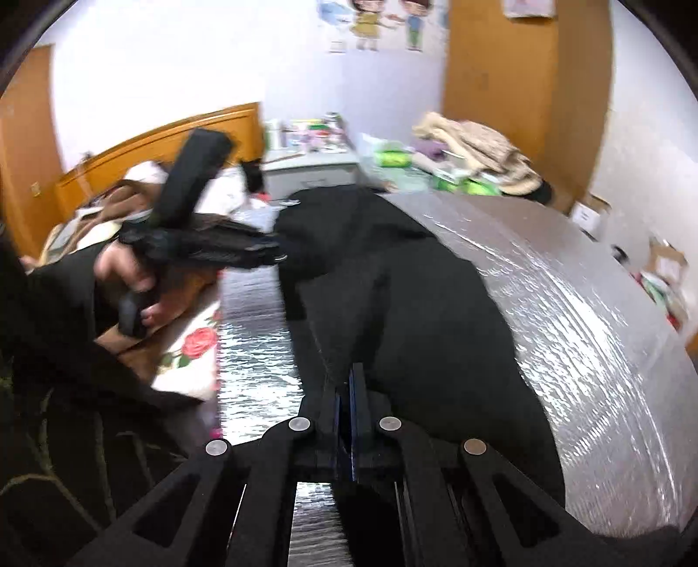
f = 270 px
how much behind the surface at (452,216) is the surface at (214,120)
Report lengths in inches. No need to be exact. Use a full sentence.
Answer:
The surface at (214,120) is more remote from the camera than the surface at (452,216) by 24 inches.
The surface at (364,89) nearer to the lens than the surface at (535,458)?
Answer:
Nope.
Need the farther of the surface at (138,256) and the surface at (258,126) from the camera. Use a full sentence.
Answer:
In terms of distance to the camera, between the surface at (138,256) and the surface at (258,126) the larger belongs to the surface at (258,126).
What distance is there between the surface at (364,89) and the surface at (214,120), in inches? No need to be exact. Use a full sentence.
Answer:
Measured point to point, the surface at (364,89) and the surface at (214,120) are 32 inches apart.
